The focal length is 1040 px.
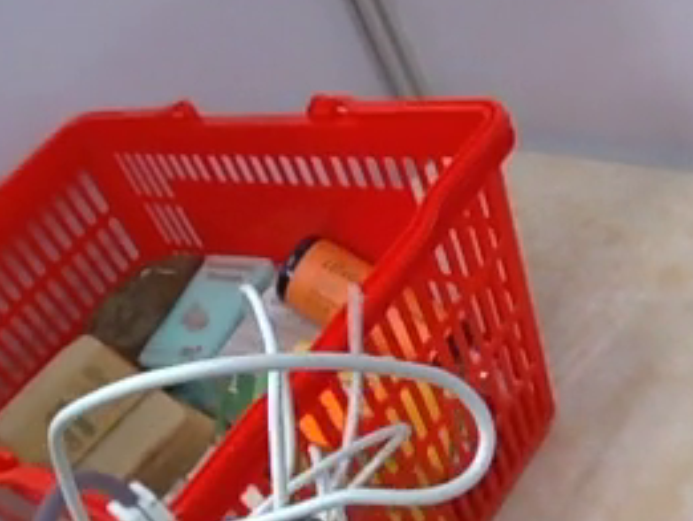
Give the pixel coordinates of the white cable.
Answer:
(272,362)

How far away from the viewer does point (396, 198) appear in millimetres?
685

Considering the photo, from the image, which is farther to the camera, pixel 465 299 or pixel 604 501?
pixel 604 501

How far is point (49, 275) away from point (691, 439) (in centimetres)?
51.5

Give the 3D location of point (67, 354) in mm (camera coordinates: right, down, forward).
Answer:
(-200, 68, 737)

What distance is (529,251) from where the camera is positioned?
2.894 feet

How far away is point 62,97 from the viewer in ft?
2.83

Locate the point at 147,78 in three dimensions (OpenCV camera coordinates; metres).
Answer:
(-0.171, -0.153, 0.909)

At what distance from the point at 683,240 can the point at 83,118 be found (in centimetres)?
48.5

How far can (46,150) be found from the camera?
2.788ft

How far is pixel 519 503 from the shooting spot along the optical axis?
2.223 feet

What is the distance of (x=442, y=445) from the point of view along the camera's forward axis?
604mm

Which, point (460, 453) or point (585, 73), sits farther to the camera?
point (585, 73)

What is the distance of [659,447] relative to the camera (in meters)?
0.67

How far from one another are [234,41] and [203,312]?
0.946ft

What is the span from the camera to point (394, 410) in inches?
22.12

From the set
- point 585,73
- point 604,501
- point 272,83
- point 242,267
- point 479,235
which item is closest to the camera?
point 479,235

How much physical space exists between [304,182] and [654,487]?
30.9cm
